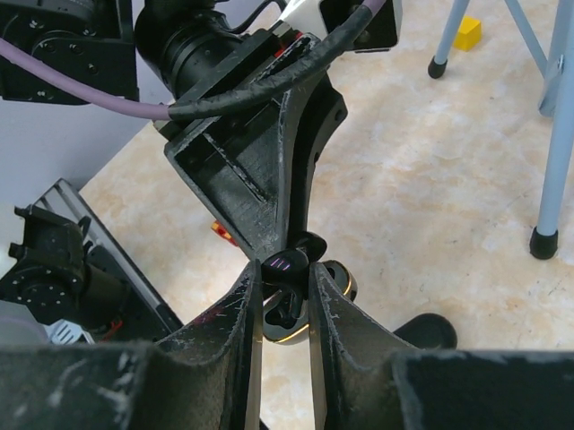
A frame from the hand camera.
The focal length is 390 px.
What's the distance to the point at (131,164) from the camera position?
Roughly 61.1cm
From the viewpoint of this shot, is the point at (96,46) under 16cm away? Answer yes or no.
No
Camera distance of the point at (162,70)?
Roughly 25.1cm
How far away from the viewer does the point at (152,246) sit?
Roughly 49.9cm
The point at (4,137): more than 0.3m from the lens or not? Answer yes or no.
Yes
